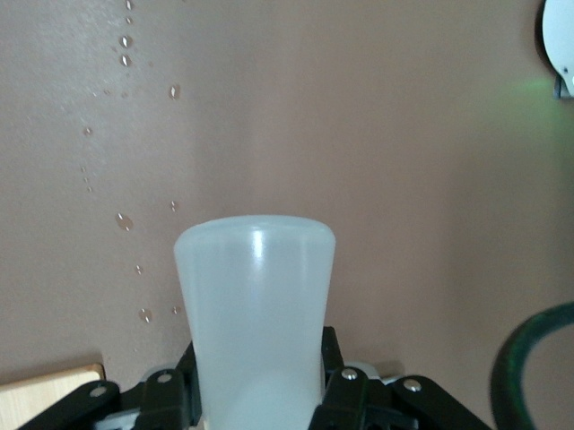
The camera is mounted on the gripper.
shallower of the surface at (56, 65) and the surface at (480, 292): The surface at (56, 65).
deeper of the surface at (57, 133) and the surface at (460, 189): The surface at (460, 189).
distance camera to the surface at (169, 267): 34.8 centimetres.
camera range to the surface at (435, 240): 45.4 centimetres.
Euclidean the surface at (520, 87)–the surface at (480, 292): 29.1 centimetres.
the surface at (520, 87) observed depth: 47.3 centimetres.
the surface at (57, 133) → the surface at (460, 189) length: 46.0 centimetres.
